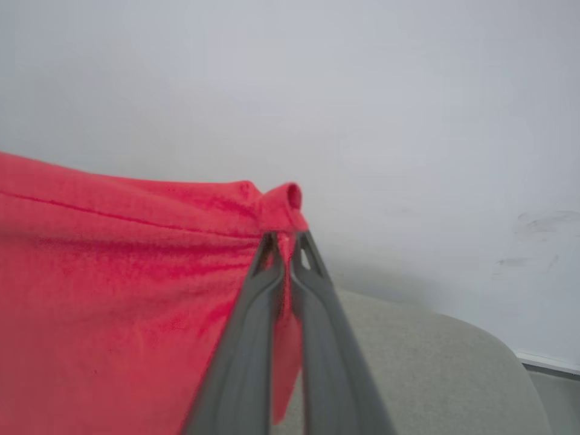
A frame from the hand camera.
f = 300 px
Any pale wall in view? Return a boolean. True
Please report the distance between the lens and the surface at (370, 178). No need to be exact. About 42 centimeters
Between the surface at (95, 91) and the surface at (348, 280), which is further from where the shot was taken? The surface at (348, 280)
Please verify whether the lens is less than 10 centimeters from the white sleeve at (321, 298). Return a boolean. I don't see a white sleeve.
